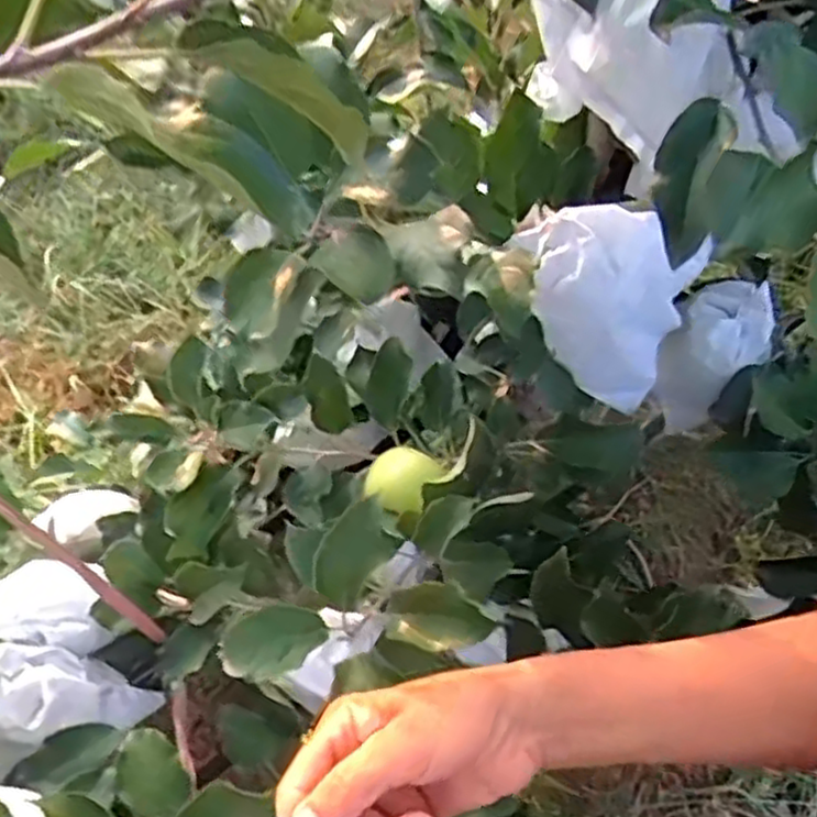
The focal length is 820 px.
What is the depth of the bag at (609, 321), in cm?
54.3
